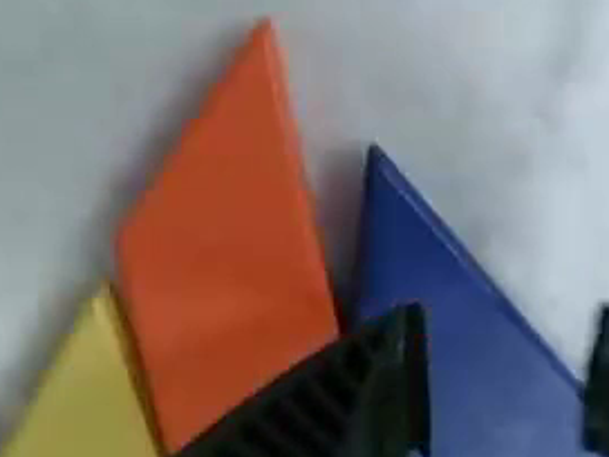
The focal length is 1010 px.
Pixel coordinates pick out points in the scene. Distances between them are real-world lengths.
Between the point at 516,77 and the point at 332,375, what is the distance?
0.161ft

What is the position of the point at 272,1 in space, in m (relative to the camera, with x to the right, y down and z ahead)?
(-0.004, -0.030, 0.136)

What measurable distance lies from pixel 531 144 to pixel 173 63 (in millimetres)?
49

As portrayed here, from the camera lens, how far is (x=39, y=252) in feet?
0.472

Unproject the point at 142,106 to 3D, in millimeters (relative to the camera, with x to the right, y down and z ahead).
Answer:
(-21, -16, 139)

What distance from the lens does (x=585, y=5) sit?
0.132 m

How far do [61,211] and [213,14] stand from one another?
3.3cm

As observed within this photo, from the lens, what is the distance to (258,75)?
0.434ft

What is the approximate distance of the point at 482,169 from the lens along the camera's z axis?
137 mm

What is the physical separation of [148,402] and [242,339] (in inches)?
0.65

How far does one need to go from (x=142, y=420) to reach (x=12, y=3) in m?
0.056

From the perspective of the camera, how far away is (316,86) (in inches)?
5.40

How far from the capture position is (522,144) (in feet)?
0.446

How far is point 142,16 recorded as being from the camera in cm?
13.8

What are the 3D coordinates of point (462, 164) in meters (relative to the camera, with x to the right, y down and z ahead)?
(0.021, -0.009, 0.137)

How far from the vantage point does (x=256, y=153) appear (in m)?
0.134

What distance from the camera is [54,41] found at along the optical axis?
13.9 centimetres

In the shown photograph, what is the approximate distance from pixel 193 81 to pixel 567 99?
50 mm
